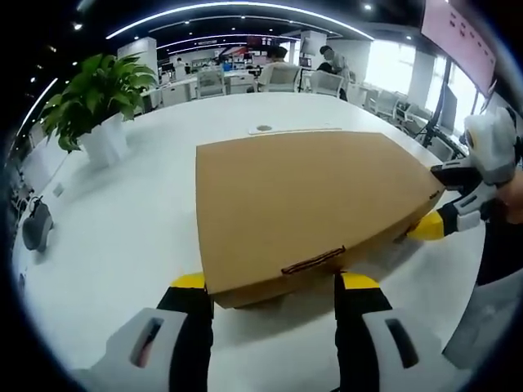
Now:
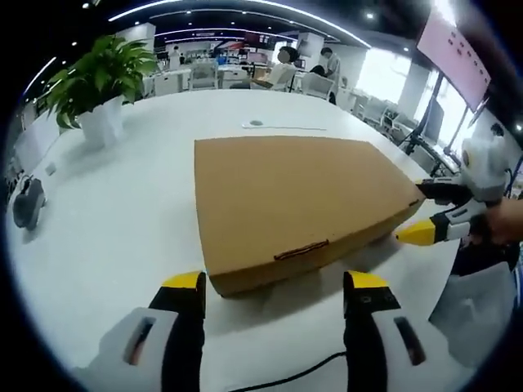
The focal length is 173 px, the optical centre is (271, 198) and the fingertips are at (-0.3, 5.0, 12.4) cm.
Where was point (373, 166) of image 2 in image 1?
[389, 159]
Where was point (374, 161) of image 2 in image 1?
[389, 153]
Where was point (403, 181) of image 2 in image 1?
[422, 174]
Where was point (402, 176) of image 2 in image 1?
[421, 169]
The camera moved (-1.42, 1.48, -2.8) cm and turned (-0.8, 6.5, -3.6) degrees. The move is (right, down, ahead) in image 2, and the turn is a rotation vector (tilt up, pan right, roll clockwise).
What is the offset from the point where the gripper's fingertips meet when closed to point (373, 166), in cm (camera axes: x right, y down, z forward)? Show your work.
Match in image 1: (389, 159)
Lens distortion: too large to triangulate
Depth ~ 20.8 cm
Right of the camera ~ 14.3 cm
Down from the camera ~ -4.5 cm
Offset = (right, down, depth) - fingertips = (14.3, -4.5, 20.8) - (-0.3, 5.0, 12.4) = (14.6, -9.5, 8.4) cm
Is that point where the fingertips would close? no
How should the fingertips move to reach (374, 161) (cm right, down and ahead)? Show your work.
Match in image 1: (389, 153)
Lens distortion: too large to triangulate
Depth ~ 22.0 cm
Right of the camera ~ 15.3 cm
Down from the camera ~ -5.5 cm
Offset = (right, down, depth) - fingertips = (15.3, -5.5, 22.0) - (-0.3, 5.0, 12.4) = (15.6, -10.5, 9.6) cm
Is that point where the fingertips would close? no
